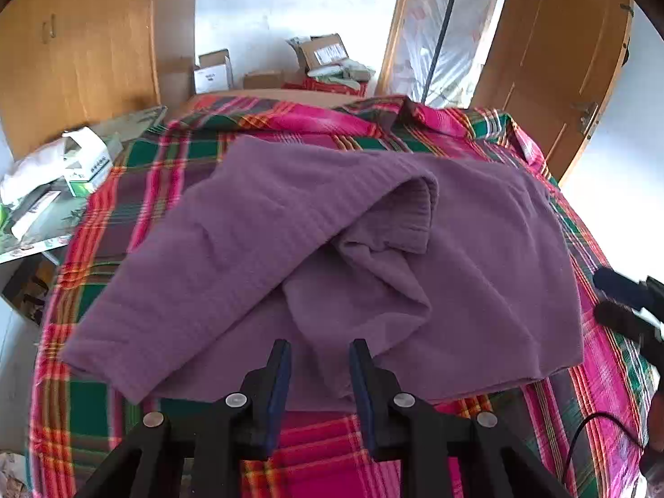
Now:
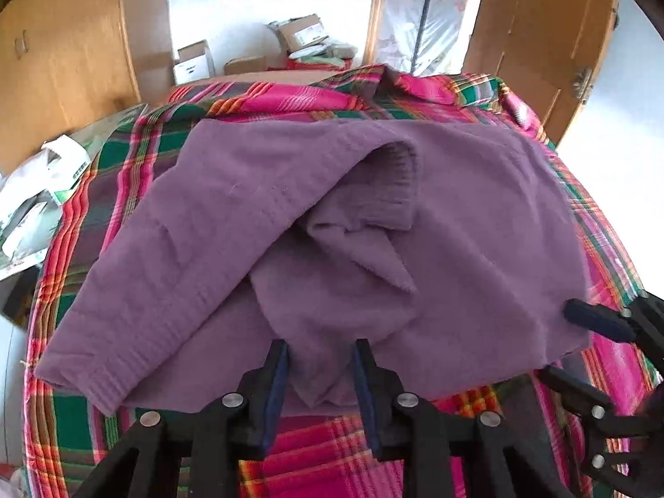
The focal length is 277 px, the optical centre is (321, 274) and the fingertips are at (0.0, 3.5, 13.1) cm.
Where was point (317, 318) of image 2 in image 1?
[341, 324]
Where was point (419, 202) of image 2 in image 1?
[432, 229]
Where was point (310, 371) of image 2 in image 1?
[334, 370]
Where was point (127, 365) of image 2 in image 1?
[160, 354]
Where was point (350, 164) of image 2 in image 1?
[381, 193]
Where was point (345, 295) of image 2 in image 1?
[366, 306]
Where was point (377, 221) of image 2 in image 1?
[397, 244]
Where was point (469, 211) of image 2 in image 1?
[474, 239]
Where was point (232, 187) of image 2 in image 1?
[272, 202]
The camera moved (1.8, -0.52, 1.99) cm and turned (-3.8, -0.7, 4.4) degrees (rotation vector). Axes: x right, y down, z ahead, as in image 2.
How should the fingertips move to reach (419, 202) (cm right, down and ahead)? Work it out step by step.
In image 1: (432, 229)
Lens distortion: too large to triangulate
Depth ≈ 15.7 cm
Right of the camera ≈ 5.9 cm
Down from the camera ≈ -4.4 cm
From the fingertips = (right, down, depth) - fingertips = (5.9, -4.4, 15.7) - (0.0, 3.5, 13.1) = (5.9, -7.9, 2.6) cm
Between the fingers? no
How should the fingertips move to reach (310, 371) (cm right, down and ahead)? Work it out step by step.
In image 1: (334, 370)
Lens distortion: small
Corrected for the turn = (334, 370) rotated by (3.8, 0.7, -4.4) degrees = (344, 349)
Disparity in x = 344 - 310 = 34 px
Pixels from centre = 344 - 321 = 23 px
Depth = (focal length · move right - pixels from centre · move ahead) / disparity = (277 · 1.8 - 23 · 1.99) / 34 = (498.6 - 45.77) / 34 = 452.83 / 34 = 13.3 cm
Right of the camera ≈ -0.5 cm
Down from the camera ≈ 4.9 cm
From the fingertips = (right, down, depth) - fingertips = (-0.5, 4.9, 13.3) - (0.0, 3.5, 13.1) = (-0.5, 1.4, 0.2) cm
Between the fingers? maybe
